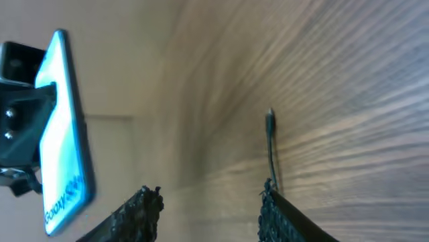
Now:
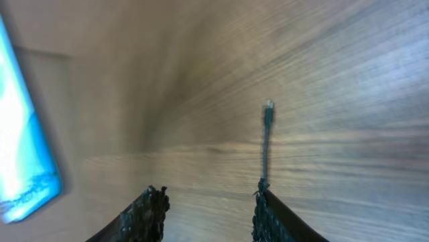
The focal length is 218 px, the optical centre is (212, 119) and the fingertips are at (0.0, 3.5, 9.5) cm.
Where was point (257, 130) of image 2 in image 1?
[265, 142]
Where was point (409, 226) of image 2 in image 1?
out of view
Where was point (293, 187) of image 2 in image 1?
[308, 197]
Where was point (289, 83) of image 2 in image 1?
[284, 87]
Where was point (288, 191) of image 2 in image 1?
[305, 203]
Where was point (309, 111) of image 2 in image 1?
[304, 109]
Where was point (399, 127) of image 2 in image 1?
[392, 97]
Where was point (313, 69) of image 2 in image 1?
[299, 67]
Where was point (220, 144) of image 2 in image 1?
[238, 164]
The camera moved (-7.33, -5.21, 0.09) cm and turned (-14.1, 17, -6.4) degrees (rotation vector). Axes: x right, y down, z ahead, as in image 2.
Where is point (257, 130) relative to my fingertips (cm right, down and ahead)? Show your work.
Same point in image 1: (265, 142)
Lens distortion: small
With the camera's turn undone = (265, 142) rotated by (14.1, -17, 6.4) degrees = (199, 90)
Disparity in x = 199 - 257 = -58 px
Pixels from centre = 199 - 212 = -13 px
Depth = (focal length * move right - pixels from centre * move ahead) / disparity = (218 * (-7.33) - (-13) * 0.09) / (-58) = (-1597.94 - (-1.17)) / (-58) = -1596.77 / (-58) = 27.5 cm
Right of the camera = (x - centre x) * depth / focal length = (257 - 212) * 27.5 / 218 = 5.7 cm
Down from the camera = (y - centre y) * depth / focal length = (130 - 119) * 27.5 / 218 = 1.4 cm
From the fingertips = (right, down, depth) - fingertips = (5.7, 1.4, 27.5) - (0.0, 3.5, 9.5) = (5.7, -2.1, 18.0) cm
Between the fingers? no
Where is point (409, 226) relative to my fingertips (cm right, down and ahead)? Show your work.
Same point in image 1: out of view, so can't triangulate
Estimated depth ≈ 18.4 cm
Right of the camera ≈ 16.8 cm
Down from the camera ≈ 9.1 cm
From the fingertips = (right, down, depth) - fingertips = (16.8, 9.1, 18.4) - (0.0, 3.5, 9.5) = (16.8, 5.6, 8.9) cm
Between the fingers? no
